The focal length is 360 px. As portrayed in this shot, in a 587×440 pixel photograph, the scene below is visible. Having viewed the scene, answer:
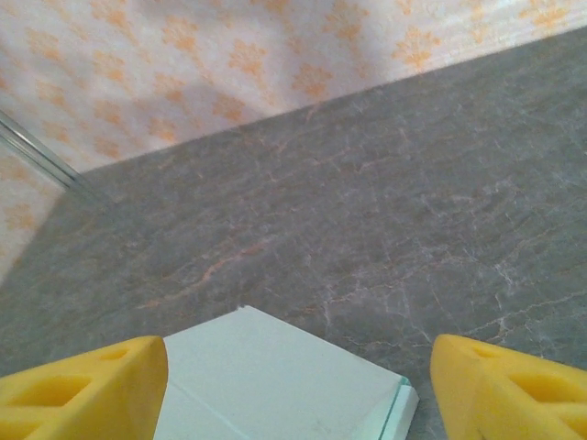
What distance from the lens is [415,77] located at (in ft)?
1.546

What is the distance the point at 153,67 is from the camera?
0.529 metres

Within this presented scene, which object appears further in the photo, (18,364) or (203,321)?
(18,364)

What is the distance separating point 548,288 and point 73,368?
0.294m

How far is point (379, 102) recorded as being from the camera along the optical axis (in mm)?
472

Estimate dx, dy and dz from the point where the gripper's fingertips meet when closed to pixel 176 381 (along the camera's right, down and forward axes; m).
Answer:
(-0.070, 0.060, 0.112)

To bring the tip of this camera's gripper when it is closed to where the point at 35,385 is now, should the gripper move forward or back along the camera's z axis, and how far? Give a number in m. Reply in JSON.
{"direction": "back", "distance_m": 0.025}

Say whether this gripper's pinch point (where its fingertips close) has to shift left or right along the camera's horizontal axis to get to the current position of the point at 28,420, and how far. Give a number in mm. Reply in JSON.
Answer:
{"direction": "left", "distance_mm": 44}

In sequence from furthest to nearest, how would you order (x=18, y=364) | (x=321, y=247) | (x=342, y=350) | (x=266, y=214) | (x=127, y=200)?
(x=127, y=200) > (x=18, y=364) > (x=266, y=214) > (x=321, y=247) > (x=342, y=350)

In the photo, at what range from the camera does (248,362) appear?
0.228m

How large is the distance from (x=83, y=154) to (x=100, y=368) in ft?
2.502

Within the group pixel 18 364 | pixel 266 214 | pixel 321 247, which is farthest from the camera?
pixel 18 364

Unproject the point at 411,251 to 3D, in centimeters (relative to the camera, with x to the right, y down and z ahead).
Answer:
(10.3, 3.1, 32.2)

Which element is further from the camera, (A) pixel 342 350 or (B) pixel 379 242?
(B) pixel 379 242

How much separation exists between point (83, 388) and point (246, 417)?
134 mm

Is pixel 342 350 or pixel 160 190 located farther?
pixel 160 190

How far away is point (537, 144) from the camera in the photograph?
1.091 ft

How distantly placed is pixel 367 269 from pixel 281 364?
13.5 cm

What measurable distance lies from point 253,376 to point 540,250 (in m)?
0.234

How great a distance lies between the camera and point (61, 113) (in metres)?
0.631

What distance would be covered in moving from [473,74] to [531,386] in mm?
443

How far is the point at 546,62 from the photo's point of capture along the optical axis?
390 mm

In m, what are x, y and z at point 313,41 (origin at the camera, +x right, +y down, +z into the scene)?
(0.021, -0.227, 0.463)

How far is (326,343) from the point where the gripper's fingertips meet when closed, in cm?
17.5

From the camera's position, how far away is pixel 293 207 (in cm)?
41.9

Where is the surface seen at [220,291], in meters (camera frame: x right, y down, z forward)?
(-0.083, 0.080, 0.389)

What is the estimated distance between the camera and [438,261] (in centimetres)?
30.5
